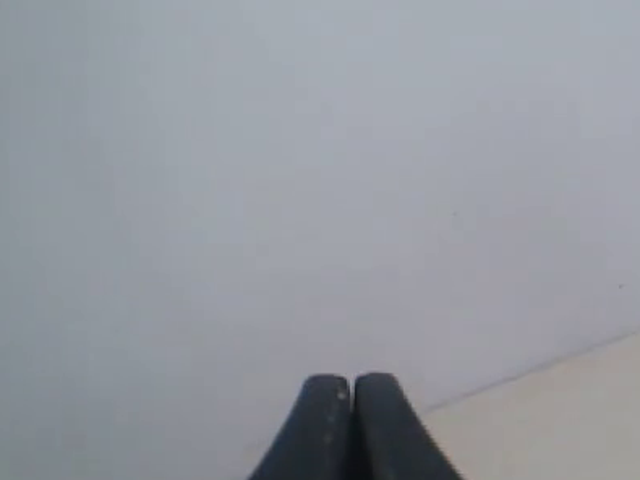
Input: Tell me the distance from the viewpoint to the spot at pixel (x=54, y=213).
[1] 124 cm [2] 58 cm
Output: 2
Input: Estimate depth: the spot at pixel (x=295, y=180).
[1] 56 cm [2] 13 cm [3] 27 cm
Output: 1
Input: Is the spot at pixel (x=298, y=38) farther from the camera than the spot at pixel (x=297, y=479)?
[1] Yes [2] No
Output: 1
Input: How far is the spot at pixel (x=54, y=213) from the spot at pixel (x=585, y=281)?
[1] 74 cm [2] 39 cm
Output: 2
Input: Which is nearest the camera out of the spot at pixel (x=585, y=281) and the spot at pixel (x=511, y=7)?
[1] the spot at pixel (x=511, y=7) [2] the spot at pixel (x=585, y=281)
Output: 1
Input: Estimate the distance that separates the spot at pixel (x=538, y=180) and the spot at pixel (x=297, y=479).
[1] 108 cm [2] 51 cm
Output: 2
